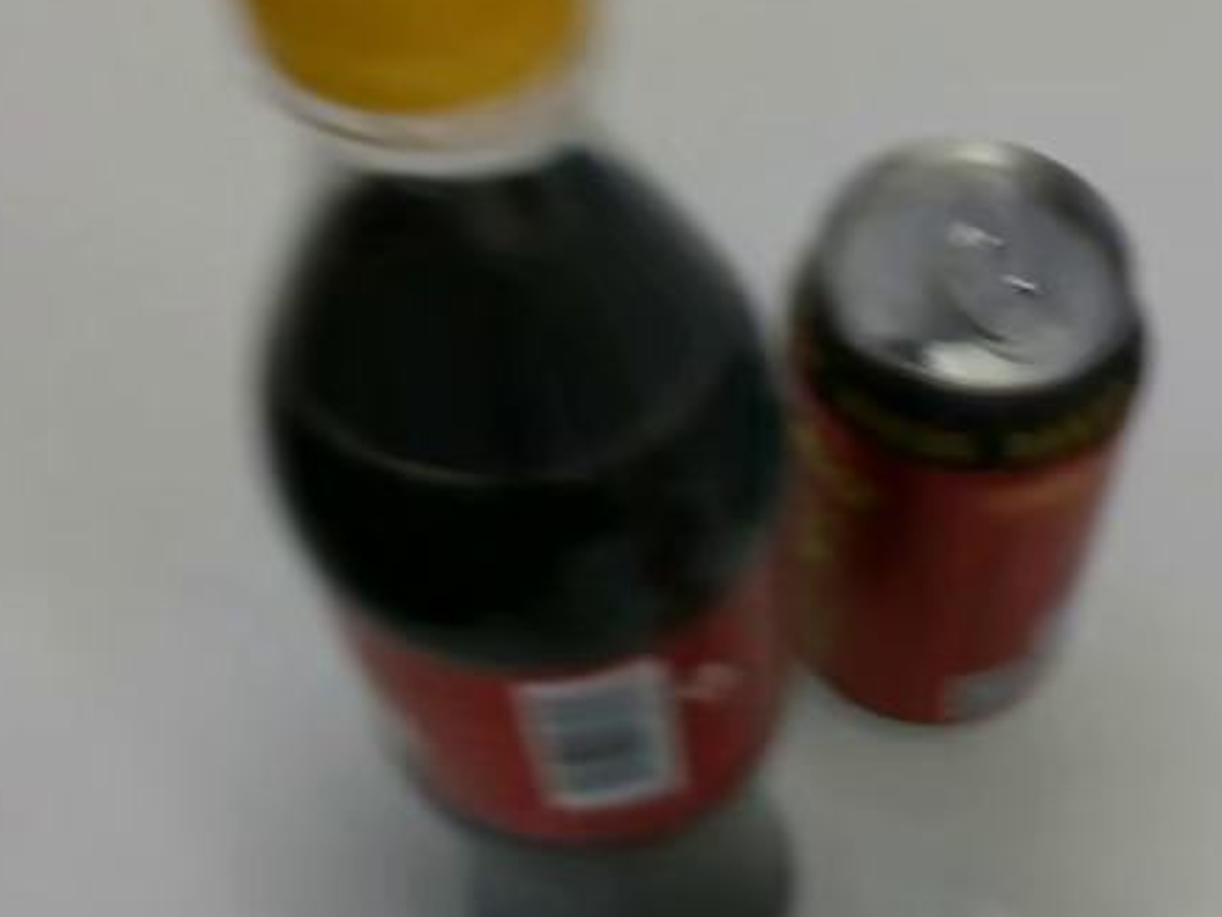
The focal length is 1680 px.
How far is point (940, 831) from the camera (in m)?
0.30
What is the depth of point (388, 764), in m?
0.31
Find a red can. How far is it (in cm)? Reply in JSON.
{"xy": [962, 430], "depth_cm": 24.3}
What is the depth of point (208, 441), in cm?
34.0
